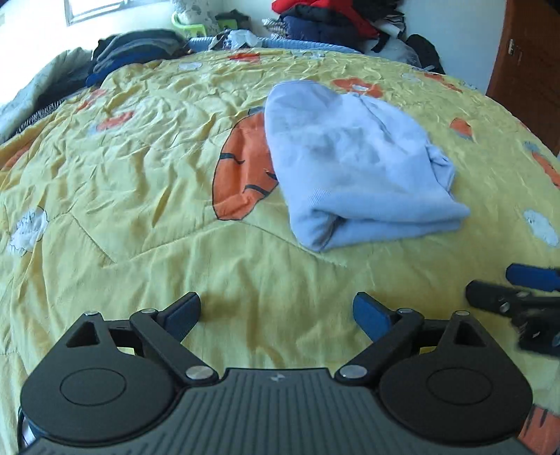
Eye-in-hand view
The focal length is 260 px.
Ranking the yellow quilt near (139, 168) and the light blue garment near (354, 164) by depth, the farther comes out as the yellow quilt.
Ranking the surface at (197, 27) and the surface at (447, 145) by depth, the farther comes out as the surface at (197, 27).
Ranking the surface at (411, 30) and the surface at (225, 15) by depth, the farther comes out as the surface at (225, 15).
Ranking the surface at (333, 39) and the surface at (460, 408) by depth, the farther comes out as the surface at (333, 39).
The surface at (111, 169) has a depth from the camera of 23.9 centimetres.
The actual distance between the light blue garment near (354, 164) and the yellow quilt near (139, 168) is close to 20.8 centimetres.
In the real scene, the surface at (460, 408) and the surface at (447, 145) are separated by 35.9 centimetres, point to point.
